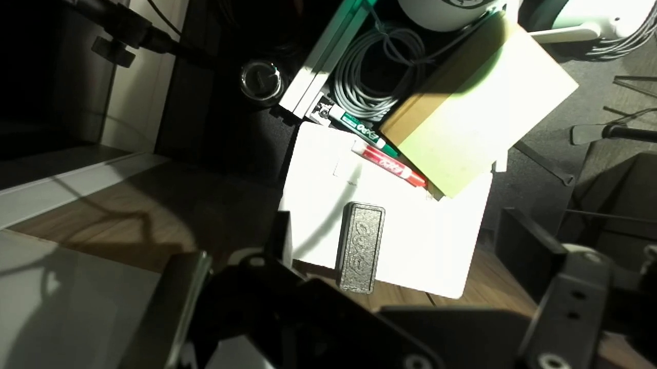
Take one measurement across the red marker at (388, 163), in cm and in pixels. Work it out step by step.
True span ≈ 12.3 cm
Endpoints: (354, 144), (425, 185)
Span in the image = √((425 − 354)² + (185 − 144)²) = 82 px
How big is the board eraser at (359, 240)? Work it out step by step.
True span ≈ 13.3 cm
Endpoints: (352, 291), (365, 203)
Span in the image = √((365 − 352)² + (291 − 203)²) = 89 px
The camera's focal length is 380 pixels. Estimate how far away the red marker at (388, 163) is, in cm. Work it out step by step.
Distance = focal length × true span ÷ span in the image = 380 × 12.3 ÷ 82 = 57.0 cm
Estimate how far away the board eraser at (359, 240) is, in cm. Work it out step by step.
Distance = focal length × true span ÷ span in the image = 380 × 13.3 ÷ 89 = 56.8 cm
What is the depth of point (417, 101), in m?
0.533
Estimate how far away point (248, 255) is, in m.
0.115
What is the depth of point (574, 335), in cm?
7.8
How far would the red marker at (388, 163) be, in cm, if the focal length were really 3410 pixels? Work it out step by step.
Distance = focal length × true span ÷ span in the image = 3410 × 12.3 ÷ 82 = 511.5 cm
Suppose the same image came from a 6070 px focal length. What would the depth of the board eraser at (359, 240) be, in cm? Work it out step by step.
Distance = focal length × true span ÷ span in the image = 6070 × 13.3 ÷ 89 = 907.1 cm
